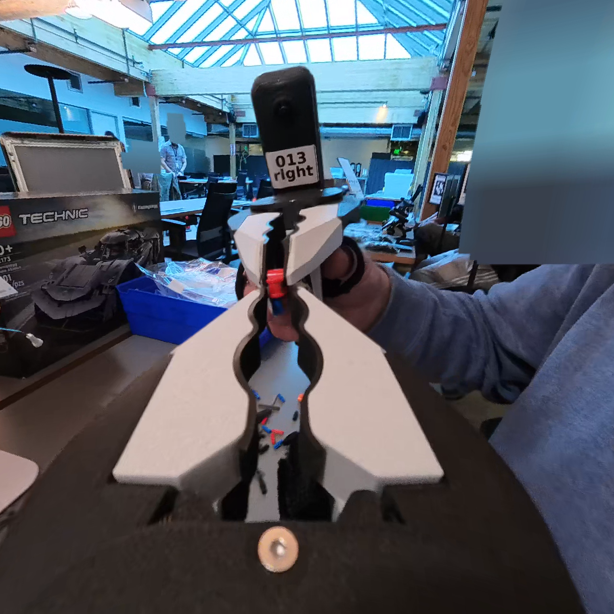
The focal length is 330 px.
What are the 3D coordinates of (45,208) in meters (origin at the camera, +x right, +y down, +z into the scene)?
(-0.397, -0.147, 0.467)

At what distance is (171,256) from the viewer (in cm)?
259.0

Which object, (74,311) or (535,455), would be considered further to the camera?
(74,311)

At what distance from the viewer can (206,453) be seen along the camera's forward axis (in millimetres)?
64

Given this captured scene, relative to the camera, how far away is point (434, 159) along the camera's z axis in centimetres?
375.4

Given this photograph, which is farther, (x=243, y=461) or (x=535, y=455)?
(x=535, y=455)

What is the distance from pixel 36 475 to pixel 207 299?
33.7 centimetres

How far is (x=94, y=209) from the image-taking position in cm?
55.3

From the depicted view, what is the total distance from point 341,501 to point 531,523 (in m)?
0.035

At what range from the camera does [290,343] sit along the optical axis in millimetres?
650

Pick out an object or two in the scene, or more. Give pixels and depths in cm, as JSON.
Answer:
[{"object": "blue pin", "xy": [277, 306], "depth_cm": 15.6}, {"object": "black set box", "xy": [61, 238], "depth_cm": 49.7}]

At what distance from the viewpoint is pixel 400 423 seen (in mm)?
74

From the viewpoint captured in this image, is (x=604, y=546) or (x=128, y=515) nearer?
(x=128, y=515)

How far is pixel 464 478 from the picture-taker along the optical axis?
0.064 metres

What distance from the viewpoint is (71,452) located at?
0.203 feet

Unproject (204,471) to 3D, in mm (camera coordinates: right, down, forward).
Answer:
(-21, 33, 62)

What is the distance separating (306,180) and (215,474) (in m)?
0.252

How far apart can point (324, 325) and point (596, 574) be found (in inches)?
8.91
